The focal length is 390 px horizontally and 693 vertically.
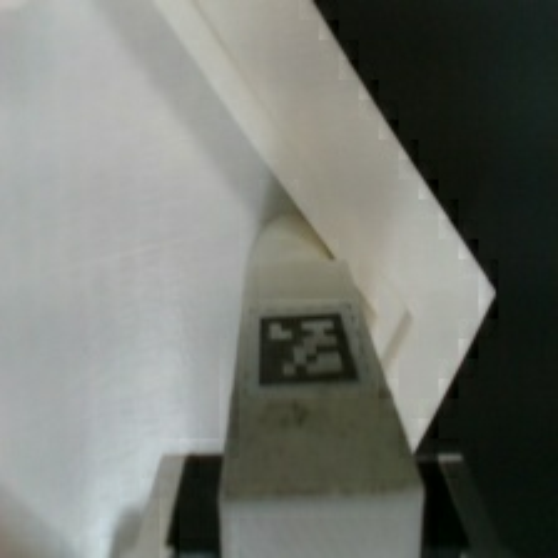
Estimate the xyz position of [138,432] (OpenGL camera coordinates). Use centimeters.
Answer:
(-5.7, -3.5, -15.6)

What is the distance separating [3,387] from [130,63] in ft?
0.28

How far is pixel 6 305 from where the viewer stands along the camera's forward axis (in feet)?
0.47

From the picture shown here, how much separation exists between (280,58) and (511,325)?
11.7cm

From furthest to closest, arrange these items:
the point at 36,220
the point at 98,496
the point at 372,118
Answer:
the point at 98,496
the point at 36,220
the point at 372,118

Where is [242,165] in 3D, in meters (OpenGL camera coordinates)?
(-0.014, 0.022, -0.139)

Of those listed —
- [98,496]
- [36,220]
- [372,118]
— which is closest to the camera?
[372,118]

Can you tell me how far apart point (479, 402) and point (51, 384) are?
0.566ft

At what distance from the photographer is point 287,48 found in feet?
0.36

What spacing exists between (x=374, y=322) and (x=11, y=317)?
130mm

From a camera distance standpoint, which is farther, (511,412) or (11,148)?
(511,412)

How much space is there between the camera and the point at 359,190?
0.12m

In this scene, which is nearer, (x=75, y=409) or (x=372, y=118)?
(x=372, y=118)

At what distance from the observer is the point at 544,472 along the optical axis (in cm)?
17.7

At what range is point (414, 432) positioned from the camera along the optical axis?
0.14 metres

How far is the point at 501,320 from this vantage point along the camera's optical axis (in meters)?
0.16

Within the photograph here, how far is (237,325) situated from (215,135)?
0.04 metres

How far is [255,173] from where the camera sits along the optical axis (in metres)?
0.14

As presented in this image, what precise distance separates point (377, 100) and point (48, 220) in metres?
0.12

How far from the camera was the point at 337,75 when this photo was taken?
0.364 feet

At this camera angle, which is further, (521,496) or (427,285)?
(521,496)

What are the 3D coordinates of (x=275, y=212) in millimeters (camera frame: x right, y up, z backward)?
(-3, 13, -143)

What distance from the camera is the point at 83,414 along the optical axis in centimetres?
15.3
